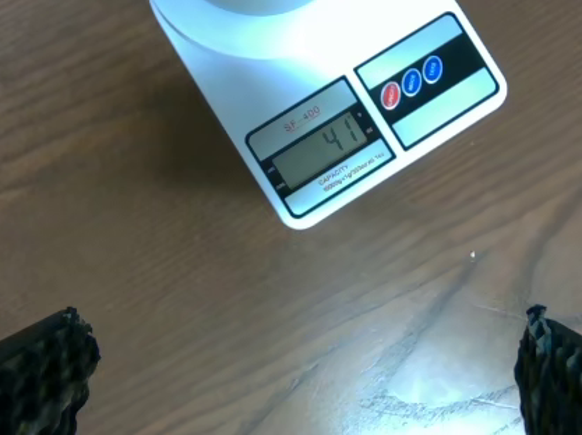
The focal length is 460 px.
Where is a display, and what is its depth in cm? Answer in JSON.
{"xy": [338, 137], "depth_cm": 25.6}
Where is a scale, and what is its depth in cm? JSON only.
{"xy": [344, 81], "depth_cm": 25.6}
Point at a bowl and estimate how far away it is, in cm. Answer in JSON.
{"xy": [272, 0], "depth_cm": 21.6}
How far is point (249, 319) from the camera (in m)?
0.26
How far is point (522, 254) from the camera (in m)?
0.26
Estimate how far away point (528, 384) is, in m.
0.10
